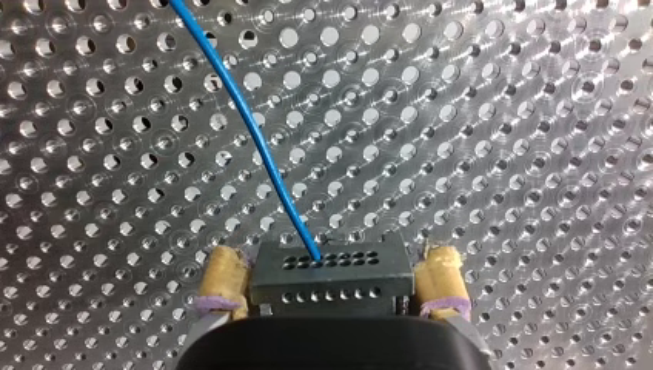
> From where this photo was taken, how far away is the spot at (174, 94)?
approximately 24.4 cm
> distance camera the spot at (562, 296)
approximately 30.7 cm
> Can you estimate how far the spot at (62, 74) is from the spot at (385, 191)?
approximately 18.5 cm
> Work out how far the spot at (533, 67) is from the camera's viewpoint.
approximately 24.9 cm
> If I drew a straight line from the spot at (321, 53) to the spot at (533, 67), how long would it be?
approximately 11.4 cm
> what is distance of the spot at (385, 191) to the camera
approximately 27.4 cm
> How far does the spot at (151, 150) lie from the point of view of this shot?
approximately 25.5 cm
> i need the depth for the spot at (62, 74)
approximately 24.0 cm
